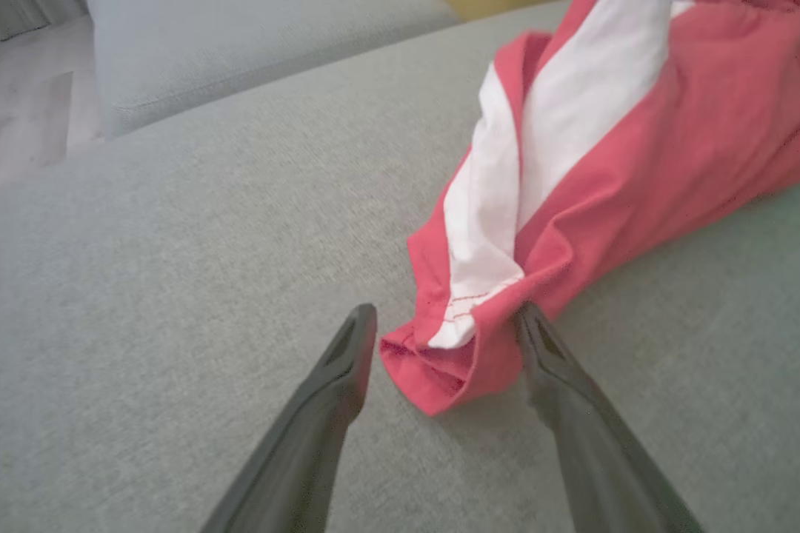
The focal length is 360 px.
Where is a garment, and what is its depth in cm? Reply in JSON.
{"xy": [665, 112], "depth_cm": 12.0}
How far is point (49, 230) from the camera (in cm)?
19.9
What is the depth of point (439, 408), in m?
0.119
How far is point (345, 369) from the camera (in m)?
0.079
